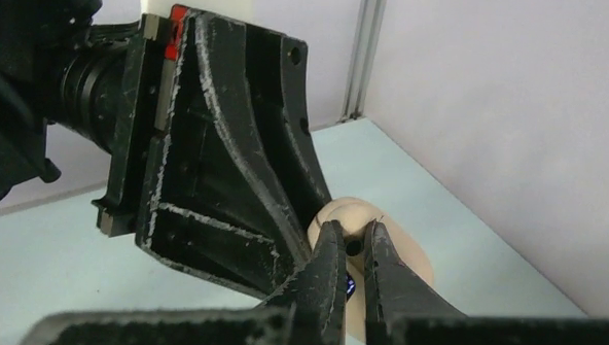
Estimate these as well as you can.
distance camera the surface at (199, 7)
Answer:
0.188 m
Say the depth of the surface at (163, 216).
Answer:
0.182 m
Guess how far the surface at (441, 46) is from the lens.
Answer:
0.678 m
Is the surface at (342, 54) farther from the camera than the surface at (171, 91)?
Answer:
yes
